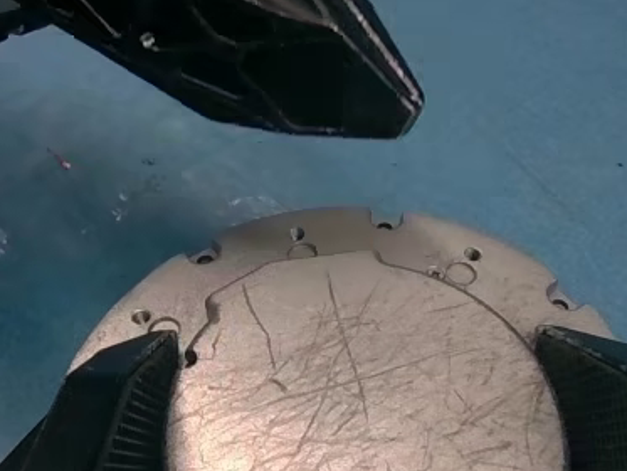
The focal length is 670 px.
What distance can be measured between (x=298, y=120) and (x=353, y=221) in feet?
0.074

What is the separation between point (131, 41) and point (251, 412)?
5.9 centimetres

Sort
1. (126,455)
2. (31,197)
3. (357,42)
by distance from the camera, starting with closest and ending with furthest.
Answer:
(126,455) → (357,42) → (31,197)

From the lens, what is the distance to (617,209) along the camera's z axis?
0.184 m

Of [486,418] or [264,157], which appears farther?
[264,157]

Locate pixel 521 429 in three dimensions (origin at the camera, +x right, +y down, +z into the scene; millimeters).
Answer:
(28, 26, 90)

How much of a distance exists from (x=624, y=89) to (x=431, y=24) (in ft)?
0.220

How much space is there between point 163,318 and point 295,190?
3.36 inches

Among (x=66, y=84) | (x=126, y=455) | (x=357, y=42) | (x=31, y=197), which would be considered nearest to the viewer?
(x=126, y=455)

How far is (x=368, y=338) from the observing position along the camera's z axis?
0.099 m

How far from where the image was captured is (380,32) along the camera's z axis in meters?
0.099

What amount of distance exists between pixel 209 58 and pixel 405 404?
5.9cm

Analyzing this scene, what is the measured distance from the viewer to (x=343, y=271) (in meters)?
0.108

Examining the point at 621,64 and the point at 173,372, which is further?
the point at 621,64

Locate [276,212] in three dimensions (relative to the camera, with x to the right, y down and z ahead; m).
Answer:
(-0.010, -0.006, 0.181)

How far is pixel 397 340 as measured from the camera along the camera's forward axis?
9.9 cm

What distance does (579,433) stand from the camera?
88mm

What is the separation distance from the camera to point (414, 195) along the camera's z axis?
0.606ft

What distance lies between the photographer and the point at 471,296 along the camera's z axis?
0.344 feet

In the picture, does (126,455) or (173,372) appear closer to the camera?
(126,455)

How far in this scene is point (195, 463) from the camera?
3.38 inches

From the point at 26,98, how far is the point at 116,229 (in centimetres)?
6.6

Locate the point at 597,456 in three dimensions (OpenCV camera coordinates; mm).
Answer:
(36, 28, 83)
